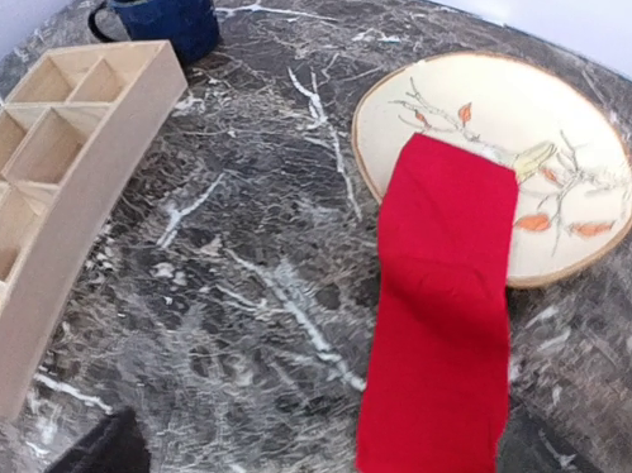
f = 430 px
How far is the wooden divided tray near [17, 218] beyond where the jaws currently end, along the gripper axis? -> 21.2cm
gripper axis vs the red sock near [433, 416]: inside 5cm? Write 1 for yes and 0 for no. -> 0
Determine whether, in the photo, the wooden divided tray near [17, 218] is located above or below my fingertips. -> above
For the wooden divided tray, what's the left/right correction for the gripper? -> 24.3cm to the left
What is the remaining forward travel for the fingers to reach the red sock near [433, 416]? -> 8.9cm
